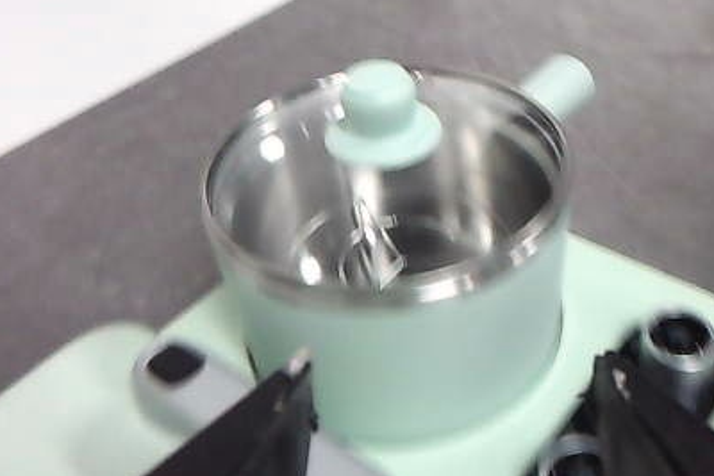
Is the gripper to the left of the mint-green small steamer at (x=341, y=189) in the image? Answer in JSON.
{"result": false}

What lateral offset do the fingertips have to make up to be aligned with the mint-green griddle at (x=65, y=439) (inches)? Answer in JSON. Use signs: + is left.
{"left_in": 6.0}

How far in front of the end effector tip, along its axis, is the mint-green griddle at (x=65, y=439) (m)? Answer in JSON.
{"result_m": 0.158}

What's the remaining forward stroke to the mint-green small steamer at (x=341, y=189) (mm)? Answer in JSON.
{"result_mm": 284}

